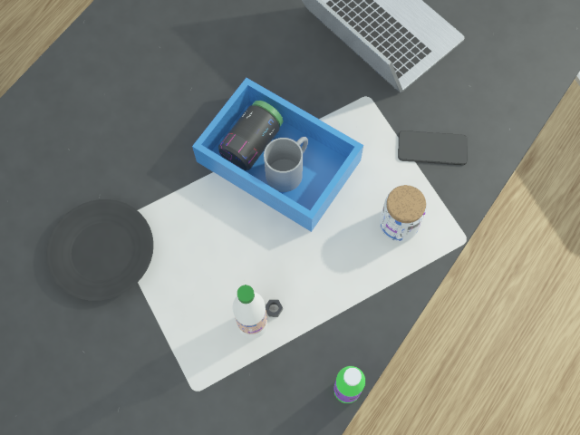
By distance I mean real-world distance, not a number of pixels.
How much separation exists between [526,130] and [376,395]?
1009 millimetres

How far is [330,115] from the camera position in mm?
1688

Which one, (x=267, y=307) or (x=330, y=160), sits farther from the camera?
(x=330, y=160)

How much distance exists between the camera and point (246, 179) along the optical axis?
155.1cm

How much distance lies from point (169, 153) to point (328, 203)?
1.225ft

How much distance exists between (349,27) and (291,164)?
0.314 meters

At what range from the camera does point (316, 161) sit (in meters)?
1.643

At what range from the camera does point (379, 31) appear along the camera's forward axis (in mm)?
1754

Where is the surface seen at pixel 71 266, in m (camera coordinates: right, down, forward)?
(-0.454, 0.102, 1.557)

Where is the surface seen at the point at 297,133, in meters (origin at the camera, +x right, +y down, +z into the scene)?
(0.017, -0.186, 1.669)

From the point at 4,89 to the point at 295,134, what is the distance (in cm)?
150.2

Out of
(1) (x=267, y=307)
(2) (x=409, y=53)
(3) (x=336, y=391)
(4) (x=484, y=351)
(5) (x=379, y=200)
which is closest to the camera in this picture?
(3) (x=336, y=391)

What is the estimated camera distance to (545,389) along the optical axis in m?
2.308

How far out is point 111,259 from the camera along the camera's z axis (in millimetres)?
1564

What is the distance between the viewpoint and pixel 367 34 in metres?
1.751

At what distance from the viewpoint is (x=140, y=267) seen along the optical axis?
1.546 meters

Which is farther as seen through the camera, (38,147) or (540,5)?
(540,5)
